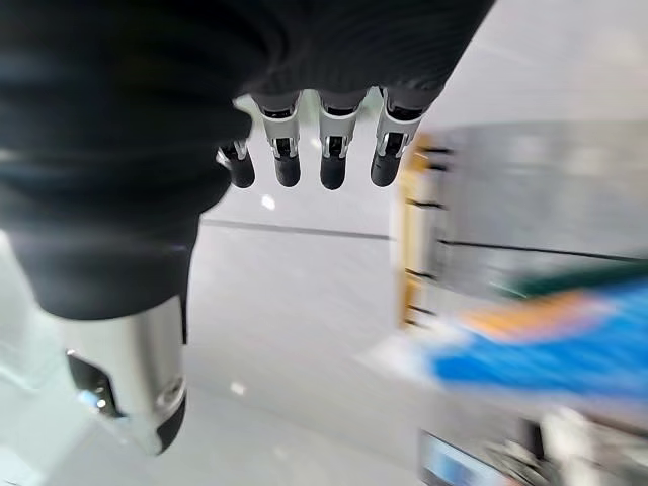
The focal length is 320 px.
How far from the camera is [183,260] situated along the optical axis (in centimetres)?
7.8

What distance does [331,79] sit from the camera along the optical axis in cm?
8.6

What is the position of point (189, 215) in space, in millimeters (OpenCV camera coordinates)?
(-27, -10, 71)

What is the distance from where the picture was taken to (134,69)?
0.165 ft

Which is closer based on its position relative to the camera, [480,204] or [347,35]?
[347,35]

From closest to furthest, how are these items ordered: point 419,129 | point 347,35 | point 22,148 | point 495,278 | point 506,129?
1. point 22,148
2. point 347,35
3. point 506,129
4. point 419,129
5. point 495,278

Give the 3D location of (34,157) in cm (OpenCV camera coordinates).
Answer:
(-4.4, -1.6, 5.2)

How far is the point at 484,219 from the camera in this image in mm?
480

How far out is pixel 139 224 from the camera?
0.062 meters

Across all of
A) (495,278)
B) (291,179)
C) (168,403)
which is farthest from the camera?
(495,278)

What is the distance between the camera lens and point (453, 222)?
50.8cm

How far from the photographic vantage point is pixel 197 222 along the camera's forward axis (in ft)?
0.255

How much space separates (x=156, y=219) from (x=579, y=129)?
473 millimetres

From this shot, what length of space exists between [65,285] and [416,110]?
12.4 centimetres

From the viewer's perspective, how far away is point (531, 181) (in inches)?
16.56

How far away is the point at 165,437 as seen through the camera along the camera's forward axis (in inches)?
4.65

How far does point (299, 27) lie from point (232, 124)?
0.024m

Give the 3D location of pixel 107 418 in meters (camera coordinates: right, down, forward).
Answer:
(-0.068, 0.053, 0.107)

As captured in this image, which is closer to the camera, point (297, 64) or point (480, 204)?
point (297, 64)

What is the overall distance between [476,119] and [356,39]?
1.356 ft

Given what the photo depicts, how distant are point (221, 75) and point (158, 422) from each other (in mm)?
110

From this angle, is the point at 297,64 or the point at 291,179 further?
the point at 291,179
